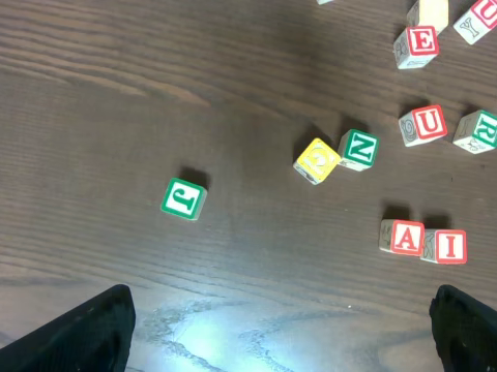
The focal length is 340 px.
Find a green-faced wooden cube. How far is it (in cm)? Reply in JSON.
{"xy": [186, 194], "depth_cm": 29.0}
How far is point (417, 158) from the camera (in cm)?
34.5
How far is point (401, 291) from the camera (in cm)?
33.1
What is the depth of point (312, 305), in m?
0.322
